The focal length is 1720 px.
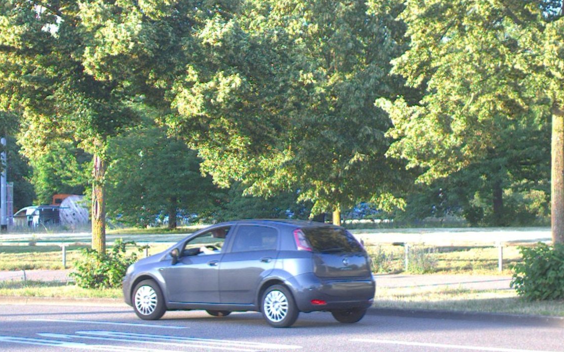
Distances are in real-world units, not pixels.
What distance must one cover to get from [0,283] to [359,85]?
8.78 metres

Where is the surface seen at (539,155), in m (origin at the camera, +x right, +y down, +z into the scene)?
(9.43, -0.73, 63.54)

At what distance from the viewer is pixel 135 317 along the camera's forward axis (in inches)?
994

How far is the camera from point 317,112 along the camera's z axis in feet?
110

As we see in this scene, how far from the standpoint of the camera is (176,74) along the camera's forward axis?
107 ft

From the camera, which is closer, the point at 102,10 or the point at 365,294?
the point at 365,294

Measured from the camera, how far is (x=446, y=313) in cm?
2587

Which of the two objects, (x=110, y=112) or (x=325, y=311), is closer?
(x=325, y=311)

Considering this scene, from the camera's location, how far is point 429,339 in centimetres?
2130

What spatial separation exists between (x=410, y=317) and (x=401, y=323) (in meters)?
1.39

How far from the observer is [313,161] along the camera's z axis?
127ft

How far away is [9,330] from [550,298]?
29.1 feet

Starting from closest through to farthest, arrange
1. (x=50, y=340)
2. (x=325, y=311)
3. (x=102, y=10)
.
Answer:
1. (x=50, y=340)
2. (x=325, y=311)
3. (x=102, y=10)

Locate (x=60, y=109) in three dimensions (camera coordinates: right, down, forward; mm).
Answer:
(-4482, -1339, 34687)

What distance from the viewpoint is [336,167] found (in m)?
38.8

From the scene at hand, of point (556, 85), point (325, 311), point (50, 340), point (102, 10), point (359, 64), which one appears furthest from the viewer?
point (359, 64)

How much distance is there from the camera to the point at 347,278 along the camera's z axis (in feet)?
74.9

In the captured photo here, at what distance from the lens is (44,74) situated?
33.4 meters

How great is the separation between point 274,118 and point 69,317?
9.47 metres

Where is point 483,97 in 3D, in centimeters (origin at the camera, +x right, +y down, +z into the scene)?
(309, -120, 2658)

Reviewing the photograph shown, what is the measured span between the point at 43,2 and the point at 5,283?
20.8 feet

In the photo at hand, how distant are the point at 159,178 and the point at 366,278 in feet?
181

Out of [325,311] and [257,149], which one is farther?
[257,149]
